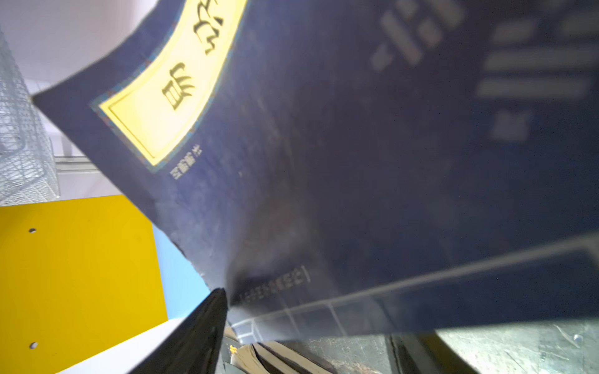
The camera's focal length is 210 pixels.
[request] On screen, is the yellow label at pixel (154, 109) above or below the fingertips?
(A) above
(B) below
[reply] A
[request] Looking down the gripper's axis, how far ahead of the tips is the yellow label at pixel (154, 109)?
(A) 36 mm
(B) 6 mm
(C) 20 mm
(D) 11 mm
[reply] A
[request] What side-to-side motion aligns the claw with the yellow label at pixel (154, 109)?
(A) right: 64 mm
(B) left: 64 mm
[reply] B
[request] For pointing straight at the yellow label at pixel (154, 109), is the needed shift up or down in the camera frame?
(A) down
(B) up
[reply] B
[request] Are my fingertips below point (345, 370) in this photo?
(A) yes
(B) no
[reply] B
